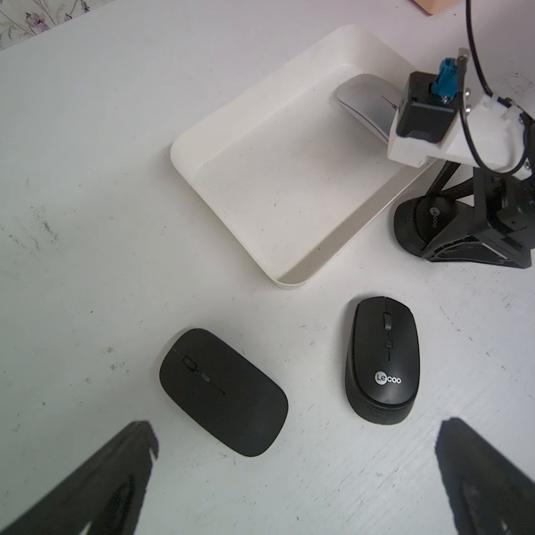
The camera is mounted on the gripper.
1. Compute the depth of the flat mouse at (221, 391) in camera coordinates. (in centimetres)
24.1 cm
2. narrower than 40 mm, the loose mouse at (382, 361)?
No
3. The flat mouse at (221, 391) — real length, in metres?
0.110 m
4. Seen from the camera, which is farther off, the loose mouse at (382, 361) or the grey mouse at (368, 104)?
The grey mouse
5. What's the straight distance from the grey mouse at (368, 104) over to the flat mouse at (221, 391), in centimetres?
33.3 cm
